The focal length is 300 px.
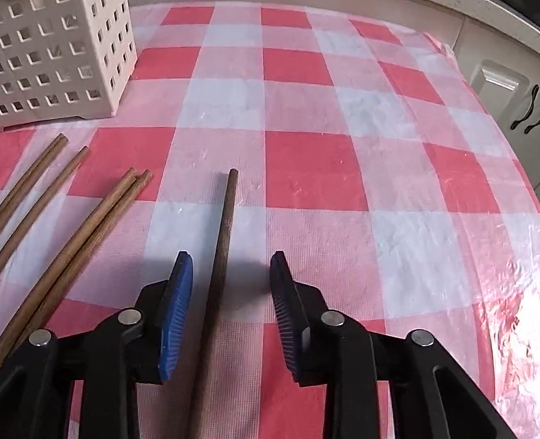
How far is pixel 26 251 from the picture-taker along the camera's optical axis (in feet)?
0.400

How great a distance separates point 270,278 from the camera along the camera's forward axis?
0.422 feet

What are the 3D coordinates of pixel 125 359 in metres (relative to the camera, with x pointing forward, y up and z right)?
(0.064, -0.037, -0.035)

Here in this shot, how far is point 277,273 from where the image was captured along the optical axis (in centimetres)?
11.3

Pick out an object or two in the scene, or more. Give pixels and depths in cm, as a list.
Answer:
- single chopstick (222, 237): 14.1 cm
- basket (30, 47): 11.4 cm

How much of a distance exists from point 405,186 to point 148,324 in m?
0.158

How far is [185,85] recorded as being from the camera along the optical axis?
0.203 meters

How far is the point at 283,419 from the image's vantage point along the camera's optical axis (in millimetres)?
103

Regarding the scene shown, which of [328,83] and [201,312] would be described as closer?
[201,312]

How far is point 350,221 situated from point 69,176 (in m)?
0.164

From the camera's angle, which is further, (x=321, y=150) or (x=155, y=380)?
(x=321, y=150)

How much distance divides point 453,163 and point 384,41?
0.617 ft

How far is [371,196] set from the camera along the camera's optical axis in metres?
0.164

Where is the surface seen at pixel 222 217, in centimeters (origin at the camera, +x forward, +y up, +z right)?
(14.7, 0.1, -2.3)

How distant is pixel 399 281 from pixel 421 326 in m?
0.026

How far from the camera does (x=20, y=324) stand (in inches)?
3.90

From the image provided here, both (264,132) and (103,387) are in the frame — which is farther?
(264,132)

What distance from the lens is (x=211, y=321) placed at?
120 millimetres
